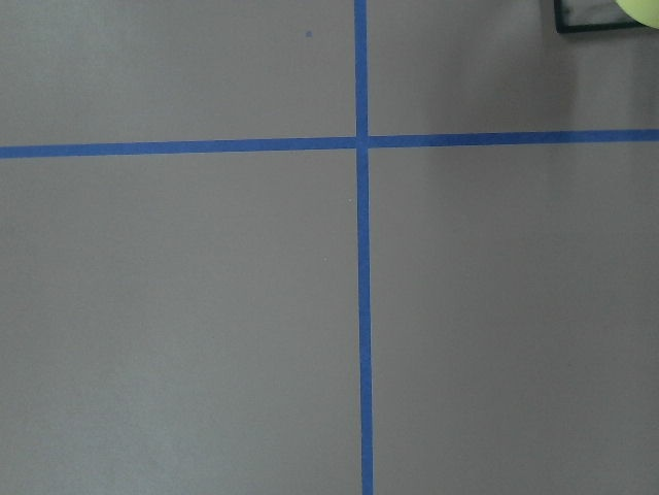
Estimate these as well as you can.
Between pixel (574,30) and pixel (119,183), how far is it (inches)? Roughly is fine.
approximately 16 in

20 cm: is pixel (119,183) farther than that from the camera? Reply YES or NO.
YES

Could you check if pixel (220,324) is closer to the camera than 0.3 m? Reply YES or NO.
NO

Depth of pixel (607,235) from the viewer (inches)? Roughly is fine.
approximately 16 in

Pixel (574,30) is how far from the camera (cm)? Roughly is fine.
approximately 39 cm

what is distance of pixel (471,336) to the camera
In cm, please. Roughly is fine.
approximately 42 cm

